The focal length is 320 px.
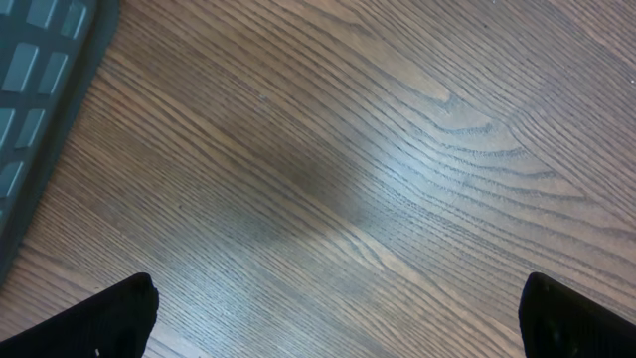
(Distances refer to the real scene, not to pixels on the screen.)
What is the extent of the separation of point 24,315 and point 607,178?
482 millimetres

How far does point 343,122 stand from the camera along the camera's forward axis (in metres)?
0.241

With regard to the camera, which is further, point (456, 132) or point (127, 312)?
point (456, 132)

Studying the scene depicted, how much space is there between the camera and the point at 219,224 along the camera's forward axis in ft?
0.832

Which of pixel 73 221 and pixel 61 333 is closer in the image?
pixel 61 333

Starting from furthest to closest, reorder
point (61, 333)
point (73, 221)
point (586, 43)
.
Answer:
point (73, 221), point (586, 43), point (61, 333)

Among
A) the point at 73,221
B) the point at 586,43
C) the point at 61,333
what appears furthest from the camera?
the point at 73,221

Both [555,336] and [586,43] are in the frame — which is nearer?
[555,336]

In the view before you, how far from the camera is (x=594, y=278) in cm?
25.3

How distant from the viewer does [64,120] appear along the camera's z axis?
0.226 m

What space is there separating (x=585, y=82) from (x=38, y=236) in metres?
0.439

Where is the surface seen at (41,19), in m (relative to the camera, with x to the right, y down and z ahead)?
(-0.145, -0.083, 0.166)

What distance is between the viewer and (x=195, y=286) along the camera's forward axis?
26.2cm

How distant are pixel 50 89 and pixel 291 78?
151 millimetres

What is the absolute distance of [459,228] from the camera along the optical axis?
0.250m

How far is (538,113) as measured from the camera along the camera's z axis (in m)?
0.237

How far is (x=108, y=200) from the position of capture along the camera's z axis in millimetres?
253

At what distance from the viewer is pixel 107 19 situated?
0.221 m

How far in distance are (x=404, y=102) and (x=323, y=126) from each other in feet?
0.205

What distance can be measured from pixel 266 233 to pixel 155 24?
0.175 metres

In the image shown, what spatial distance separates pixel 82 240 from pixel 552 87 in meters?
0.381

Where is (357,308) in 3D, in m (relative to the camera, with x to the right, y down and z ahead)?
(0.031, 0.105, 0.261)

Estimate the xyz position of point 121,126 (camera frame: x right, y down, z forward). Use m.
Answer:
(-0.151, -0.040, 0.245)
